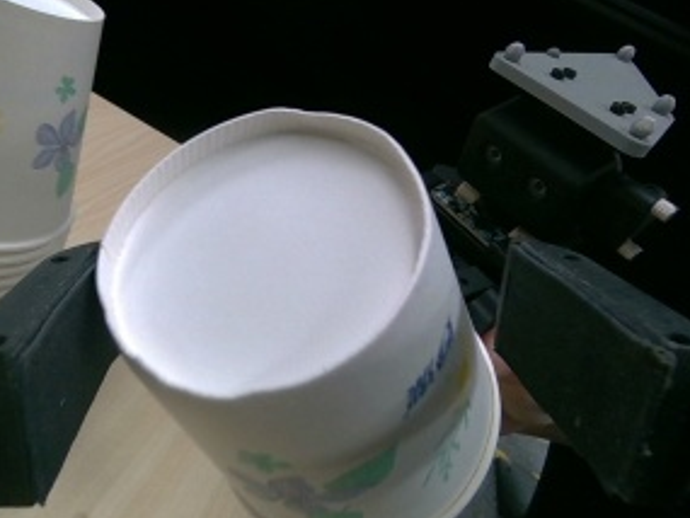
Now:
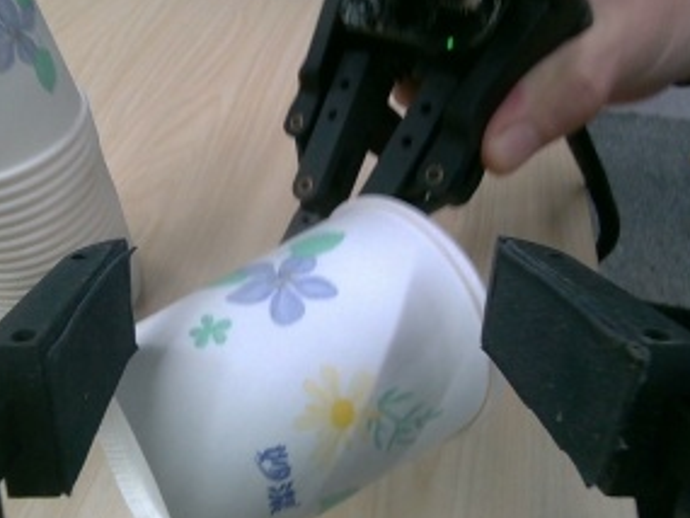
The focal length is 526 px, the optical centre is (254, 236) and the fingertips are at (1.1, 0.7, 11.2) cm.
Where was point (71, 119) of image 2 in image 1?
[56, 226]
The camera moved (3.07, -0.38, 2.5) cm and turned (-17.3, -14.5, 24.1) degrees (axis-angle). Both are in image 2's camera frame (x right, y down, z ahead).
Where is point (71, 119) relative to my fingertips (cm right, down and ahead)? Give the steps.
In image 1: (56, 226)
Lens distortion: small
Without the rotation = (56, 226) rotated by (17.3, 14.5, -24.1) degrees = (171, 125)
Shift in x = 171 - 71 = 100 px
Pixels from centre = 171 - 254 = -83 px
Depth = (focal length * move right - pixels from centre * move ahead) / shift = (526 * 3.07 - (-83) * 2.5) / 100 = (1614.82 - (-207.5)) / 100 = 1822.32 / 100 = 18.2 cm
Right of the camera = (x - centre x) * depth / focal length = (71 - 254) * 18.2 / 526 = -6.3 cm
Down from the camera = (y - centre y) * depth / focal length = (119 - 236) * 18.2 / 526 = -4.0 cm
Offset = (right, down, depth) - fingertips = (-6.3, -4.0, 18.2) - (1.1, 0.7, 11.2) = (-7.4, -4.7, 7.0) cm
Would the fingertips close on that exact spot? no
